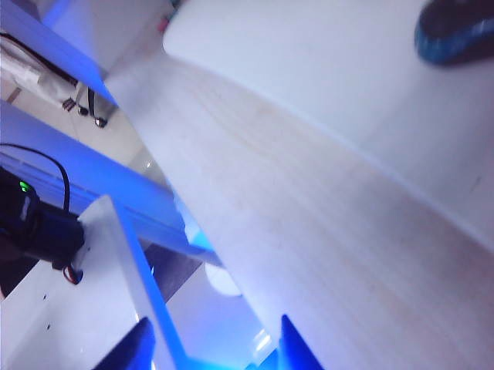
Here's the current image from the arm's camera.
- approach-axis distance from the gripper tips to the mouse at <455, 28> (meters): 0.161
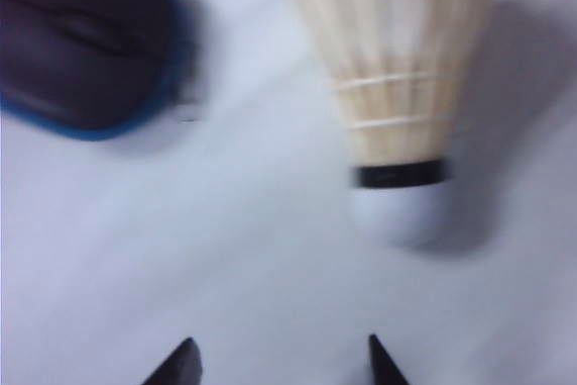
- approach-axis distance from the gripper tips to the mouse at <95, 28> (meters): 0.067
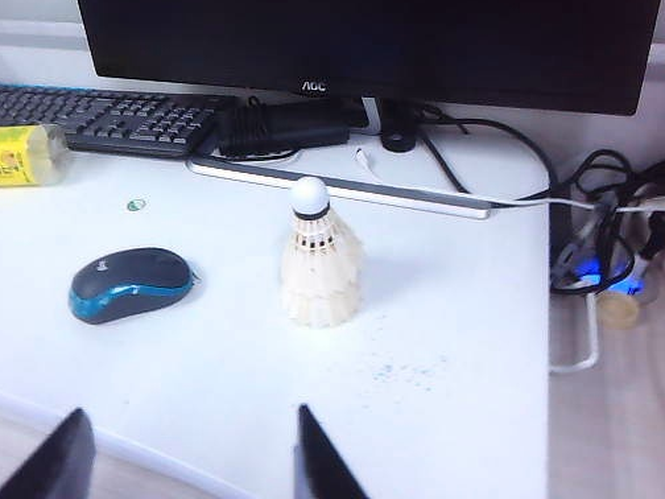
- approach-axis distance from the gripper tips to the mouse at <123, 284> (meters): 0.286
